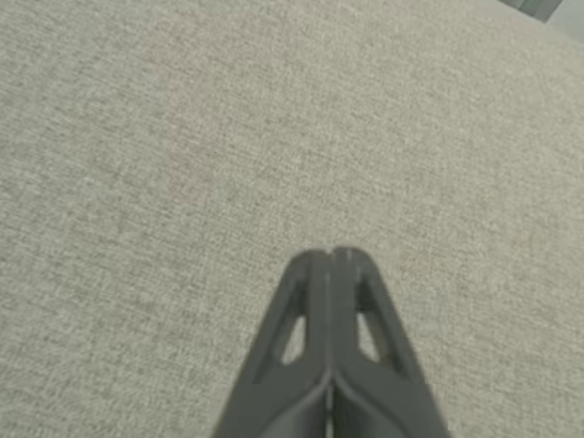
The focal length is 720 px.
Operator: Verify: point [161, 21] has smaller depth from the camera than point [111, 149].
Robot: No.
Operator: How far does the camera sit from point [237, 321], in metres?
Robot: Roughly 0.173 metres.
Operator: Which one is closer to the lens, point [371, 92] or point [305, 199], in this image?
Robot: Point [305, 199].
Operator: Roughly how much farther back than point [359, 177] is point [555, 156], in metres?
Robot: Roughly 0.056 metres.
Operator: Using depth, how far is point [305, 199] from point [555, 156], in metres?
Robot: Roughly 0.124 metres.
